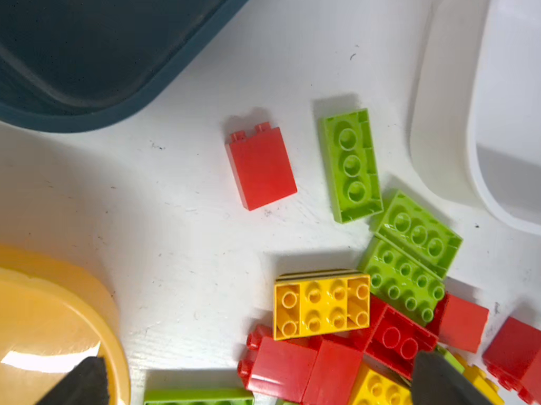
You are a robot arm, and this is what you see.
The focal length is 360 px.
Moving the center of a region of interest from the red lego at x=528, y=363 over to the lime-green oblong plastic brick at x=348, y=150, is the horizontal move to the left or right? left
To carry the red lego at x=528, y=363 over to the lime-green oblong plastic brick at x=348, y=150, should the arm head toward the left side of the frame? yes
